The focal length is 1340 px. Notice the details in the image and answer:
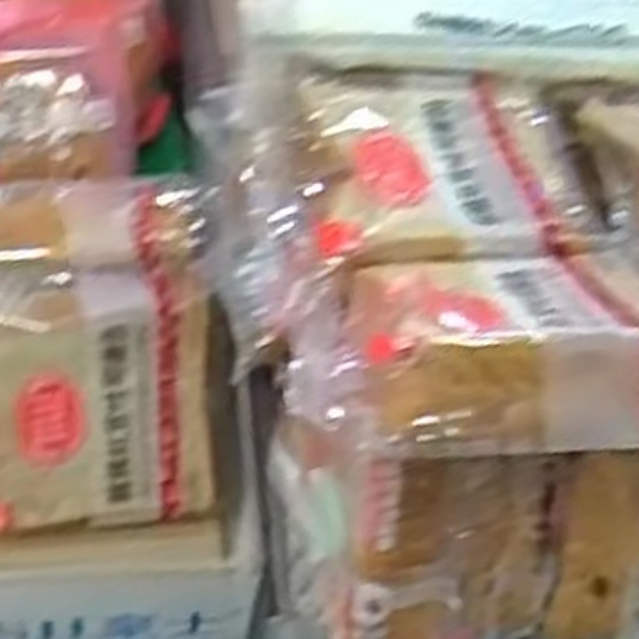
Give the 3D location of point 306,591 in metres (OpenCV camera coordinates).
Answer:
(-0.005, 0.102, 0.500)

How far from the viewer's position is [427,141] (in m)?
0.541

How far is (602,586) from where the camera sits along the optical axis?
488 mm

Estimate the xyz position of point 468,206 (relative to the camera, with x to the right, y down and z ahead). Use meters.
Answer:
(0.056, -0.043, 0.514)

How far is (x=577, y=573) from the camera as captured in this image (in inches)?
19.07

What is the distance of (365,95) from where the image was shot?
1.834 feet

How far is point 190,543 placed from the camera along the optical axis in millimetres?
587

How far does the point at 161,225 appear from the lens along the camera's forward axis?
0.571m

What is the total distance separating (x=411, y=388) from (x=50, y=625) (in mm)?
204

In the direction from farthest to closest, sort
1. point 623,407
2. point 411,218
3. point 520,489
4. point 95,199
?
point 95,199
point 411,218
point 520,489
point 623,407

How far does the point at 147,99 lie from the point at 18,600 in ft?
0.861

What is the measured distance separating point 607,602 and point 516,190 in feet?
0.513

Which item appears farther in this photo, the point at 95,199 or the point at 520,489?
the point at 95,199

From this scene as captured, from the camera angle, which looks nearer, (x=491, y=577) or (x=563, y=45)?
(x=491, y=577)

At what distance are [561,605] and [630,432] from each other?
0.355ft

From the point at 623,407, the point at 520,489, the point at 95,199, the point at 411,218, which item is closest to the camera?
the point at 623,407

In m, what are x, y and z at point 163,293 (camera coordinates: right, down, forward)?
(-0.066, -0.011, 0.565)

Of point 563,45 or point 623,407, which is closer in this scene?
point 623,407

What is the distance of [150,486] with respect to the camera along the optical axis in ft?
1.878

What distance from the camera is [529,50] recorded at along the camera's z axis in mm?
583

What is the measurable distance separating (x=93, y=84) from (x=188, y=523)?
0.208 m

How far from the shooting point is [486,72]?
0.573 m

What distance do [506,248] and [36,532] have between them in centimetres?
24.1
